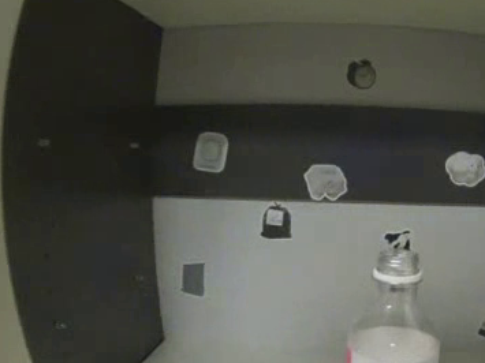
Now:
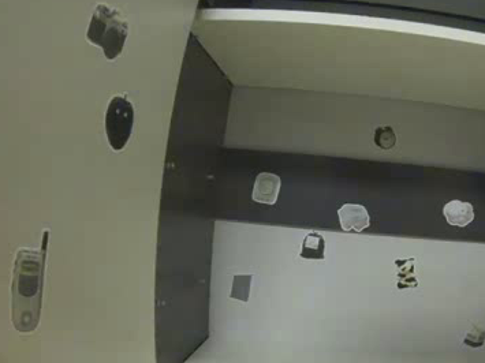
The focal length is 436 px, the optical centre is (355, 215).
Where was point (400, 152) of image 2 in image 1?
[383, 92]
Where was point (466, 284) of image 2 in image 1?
[478, 261]
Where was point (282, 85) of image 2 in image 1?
[220, 18]
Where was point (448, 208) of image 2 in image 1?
[452, 163]
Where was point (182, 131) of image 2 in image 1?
[67, 96]
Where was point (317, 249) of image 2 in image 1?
[282, 225]
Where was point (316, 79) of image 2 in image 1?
[259, 5]
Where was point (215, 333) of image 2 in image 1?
[169, 336]
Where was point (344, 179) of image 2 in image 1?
[312, 133]
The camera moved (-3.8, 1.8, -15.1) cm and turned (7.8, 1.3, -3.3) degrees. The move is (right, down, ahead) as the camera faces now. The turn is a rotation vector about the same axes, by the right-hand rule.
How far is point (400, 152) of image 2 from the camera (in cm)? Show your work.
Same point in image 1: (383, 92)
Lens distortion: too large to triangulate
Depth ≈ 62.1 cm
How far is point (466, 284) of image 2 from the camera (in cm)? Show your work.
Same point in image 1: (478, 261)
Lens distortion: too large to triangulate
Depth ≈ 62.0 cm
